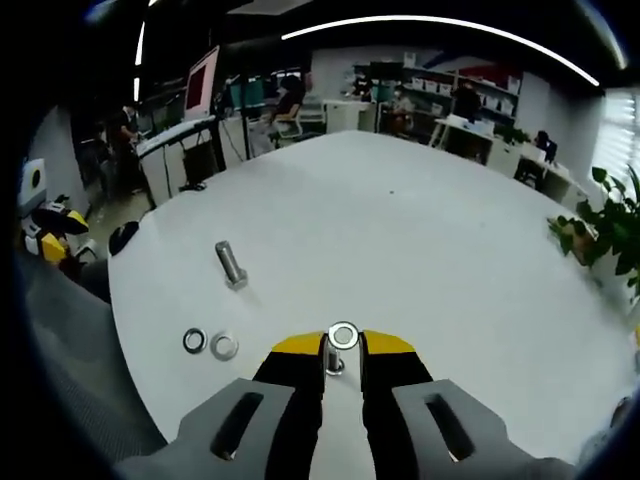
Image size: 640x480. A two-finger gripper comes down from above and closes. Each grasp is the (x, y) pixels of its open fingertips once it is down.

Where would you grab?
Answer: [[213, 274], [243, 252]]

